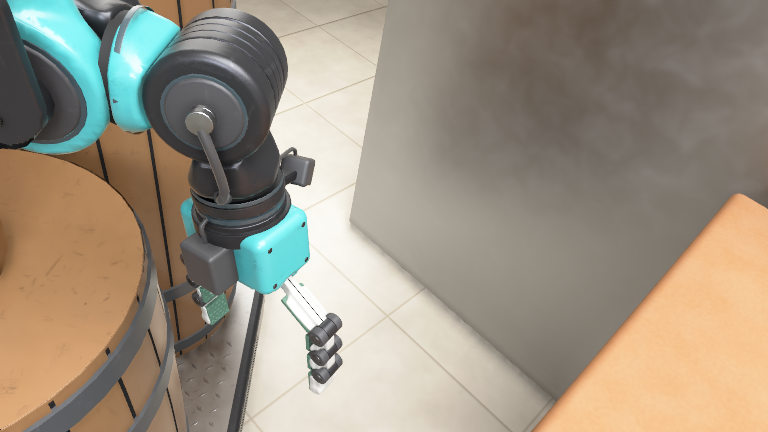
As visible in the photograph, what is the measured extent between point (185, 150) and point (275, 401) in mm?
1020

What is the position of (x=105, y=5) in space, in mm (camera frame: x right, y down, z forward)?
(-155, -117, 316)

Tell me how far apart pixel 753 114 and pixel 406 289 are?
922 millimetres

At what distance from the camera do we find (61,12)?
295 millimetres

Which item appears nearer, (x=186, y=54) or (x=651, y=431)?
(x=186, y=54)

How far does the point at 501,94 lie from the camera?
1.091 metres

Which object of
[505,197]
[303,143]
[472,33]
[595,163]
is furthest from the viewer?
[303,143]

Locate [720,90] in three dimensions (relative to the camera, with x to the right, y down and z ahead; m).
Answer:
(0.486, -0.181, 0.819)

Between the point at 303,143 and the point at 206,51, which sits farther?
the point at 303,143

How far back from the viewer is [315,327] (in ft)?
1.382

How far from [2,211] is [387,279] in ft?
3.494

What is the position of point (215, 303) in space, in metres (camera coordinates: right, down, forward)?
(-0.154, 0.080, 0.517)

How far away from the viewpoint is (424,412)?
4.210 feet

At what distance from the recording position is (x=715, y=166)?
0.868 meters

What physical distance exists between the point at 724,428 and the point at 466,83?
0.784 metres

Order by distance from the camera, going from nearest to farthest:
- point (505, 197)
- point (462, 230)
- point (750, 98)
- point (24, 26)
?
point (24, 26), point (750, 98), point (505, 197), point (462, 230)

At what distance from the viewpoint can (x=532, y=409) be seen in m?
1.334

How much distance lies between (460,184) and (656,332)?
0.716 m

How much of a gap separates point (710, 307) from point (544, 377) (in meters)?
0.771

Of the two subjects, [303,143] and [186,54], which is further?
[303,143]

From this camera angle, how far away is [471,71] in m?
1.118

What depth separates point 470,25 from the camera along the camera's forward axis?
1074mm

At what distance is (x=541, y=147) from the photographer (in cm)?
107.7
